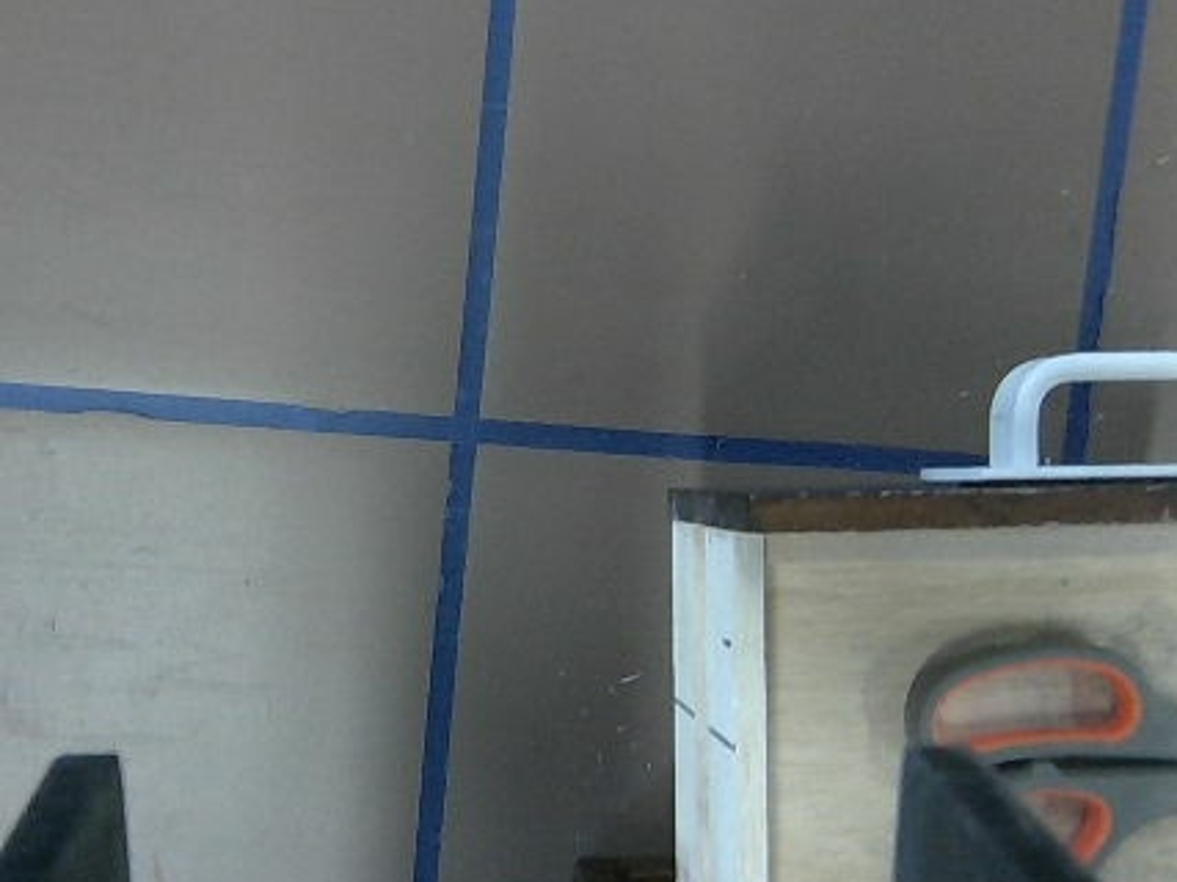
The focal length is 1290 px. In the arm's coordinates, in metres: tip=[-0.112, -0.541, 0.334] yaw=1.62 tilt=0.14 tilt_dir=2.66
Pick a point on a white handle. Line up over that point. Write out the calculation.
White handle: pixel (1018, 398)
Spot straight below the gripper: (409, 475)
Offset right in the picture ≈ 0.161 m
Offset up in the picture ≈ 0.034 m
Picture right, in the arm's axes = (cos(yaw), sin(yaw)) = (cos(1.62), sin(1.62)) = (-0.049, 0.999)
Picture up, in the arm's axes = (-sin(yaw), cos(yaw)) = (-0.999, -0.049)
Move = offset right × picture right + offset up × picture up = 0.161 × (-0.049, 0.999) + 0.034 × (-0.999, -0.049) = (-0.042, 0.159) m
Goal = tip + move = (-0.112, -0.541) + (-0.042, 0.159) = (-0.154, -0.382) m
Distance to move = √((-0.042)² + 0.159²) = 0.164 m
Lined up to begin with (within 0.02 m)? 0.164 ≥ 0.02, so no
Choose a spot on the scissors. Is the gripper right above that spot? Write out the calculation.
Scissors: pixel (1062, 715)
Spot straight below the gripper: (409, 475)
Offset right in the picture ≈ 0.193 m
Offset up in the picture ≈ -0.065 m
Picture right, in the arm's axes = (cos(yaw), sin(yaw)) = (cos(1.62), sin(1.62)) = (-0.049, 0.999)
Picture up, in the arm's axes = (-sin(yaw), cos(yaw)) = (-0.999, -0.049)
Move = offset right × picture right + offset up × picture up = 0.193 × (-0.049, 0.999) + (-0.065) × (-0.999, -0.049) = (0.055, 0.196) m
Goal = tip + move = (-0.112, -0.541) + (0.055, 0.196) = (-0.057, -0.345) m
Distance to move = √(0.055² + 0.196²) = 0.204 m
Lined up (within 0.02 m)? 0.204 ≥ 0.02, so no
